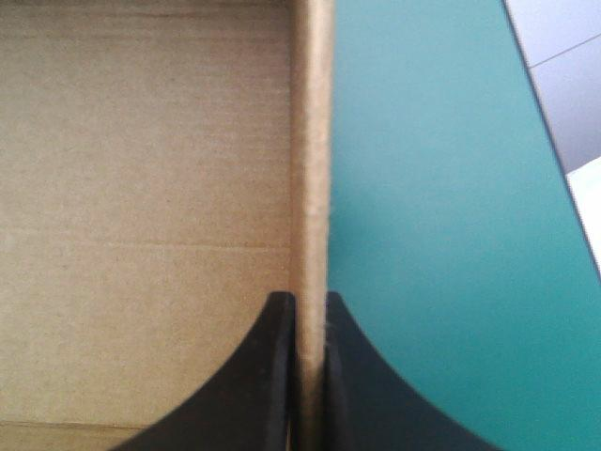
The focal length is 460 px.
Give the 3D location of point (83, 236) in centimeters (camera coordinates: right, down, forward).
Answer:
(-8.6, 1.3, 18.6)

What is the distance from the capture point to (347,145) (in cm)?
21.3

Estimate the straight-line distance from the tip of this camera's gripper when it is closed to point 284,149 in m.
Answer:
0.07

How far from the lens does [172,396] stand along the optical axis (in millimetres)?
194

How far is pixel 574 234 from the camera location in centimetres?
21.9

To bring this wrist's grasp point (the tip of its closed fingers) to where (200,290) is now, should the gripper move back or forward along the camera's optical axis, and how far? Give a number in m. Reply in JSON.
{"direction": "forward", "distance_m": 0.063}

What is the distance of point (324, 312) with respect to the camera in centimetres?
9.1

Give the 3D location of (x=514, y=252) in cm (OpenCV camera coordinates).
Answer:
(10.1, 2.3, 21.9)

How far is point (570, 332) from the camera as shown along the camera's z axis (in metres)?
0.22

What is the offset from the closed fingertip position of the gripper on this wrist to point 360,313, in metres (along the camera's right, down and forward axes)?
(0.028, 0.020, 0.098)

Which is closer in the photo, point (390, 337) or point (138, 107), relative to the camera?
point (138, 107)

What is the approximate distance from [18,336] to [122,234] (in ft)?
0.22

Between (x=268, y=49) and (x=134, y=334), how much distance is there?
0.12m

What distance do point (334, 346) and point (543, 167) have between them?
0.17m

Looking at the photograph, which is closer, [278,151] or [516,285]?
[278,151]

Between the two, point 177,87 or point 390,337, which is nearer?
point 177,87

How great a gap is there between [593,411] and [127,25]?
0.27m

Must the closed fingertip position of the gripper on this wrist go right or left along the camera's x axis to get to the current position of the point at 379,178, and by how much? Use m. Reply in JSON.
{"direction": "right", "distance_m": 0.036}

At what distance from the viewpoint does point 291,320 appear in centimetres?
10.1

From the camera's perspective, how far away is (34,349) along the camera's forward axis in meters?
0.20

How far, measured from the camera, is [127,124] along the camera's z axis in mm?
176

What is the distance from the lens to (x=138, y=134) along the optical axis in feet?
0.58

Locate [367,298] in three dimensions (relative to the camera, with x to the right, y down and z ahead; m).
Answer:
(0.032, 0.045, 0.220)

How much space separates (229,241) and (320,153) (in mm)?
103

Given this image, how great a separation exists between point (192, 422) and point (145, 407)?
0.490 feet
